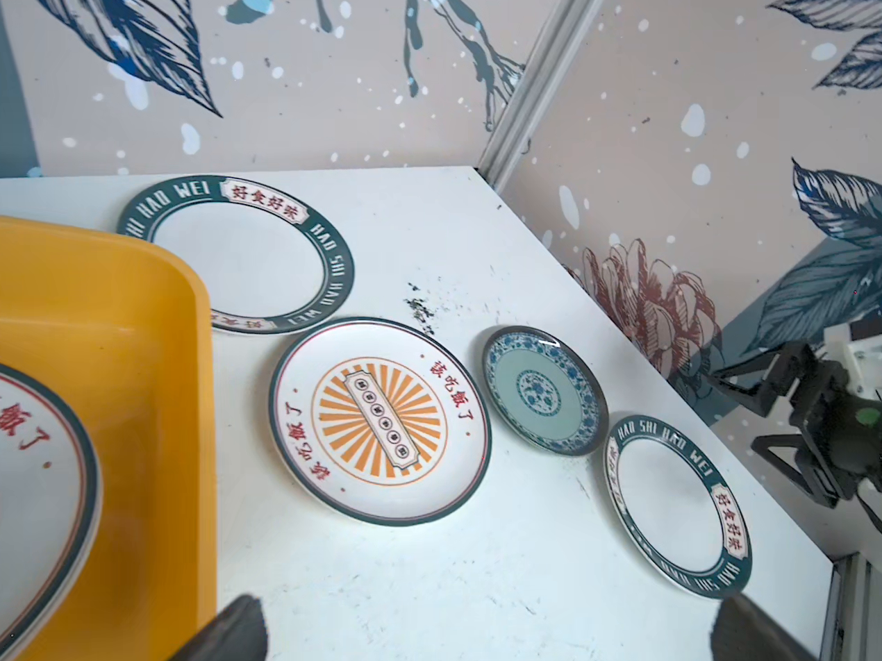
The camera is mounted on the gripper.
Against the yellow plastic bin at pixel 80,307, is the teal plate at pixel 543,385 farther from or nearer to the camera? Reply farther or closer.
Farther
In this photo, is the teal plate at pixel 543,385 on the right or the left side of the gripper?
Right
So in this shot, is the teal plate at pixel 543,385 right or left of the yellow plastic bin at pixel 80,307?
Right
